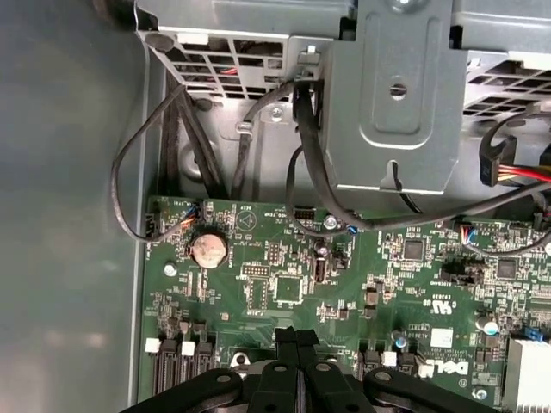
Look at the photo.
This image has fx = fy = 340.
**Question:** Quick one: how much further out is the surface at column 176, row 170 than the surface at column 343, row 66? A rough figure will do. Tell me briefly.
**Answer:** Something like 4 inches.

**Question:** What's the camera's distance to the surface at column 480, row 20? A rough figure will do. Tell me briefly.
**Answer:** Close to 5 inches.

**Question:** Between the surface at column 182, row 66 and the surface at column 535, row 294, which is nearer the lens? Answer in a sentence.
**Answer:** The surface at column 182, row 66 is nearer the lens.

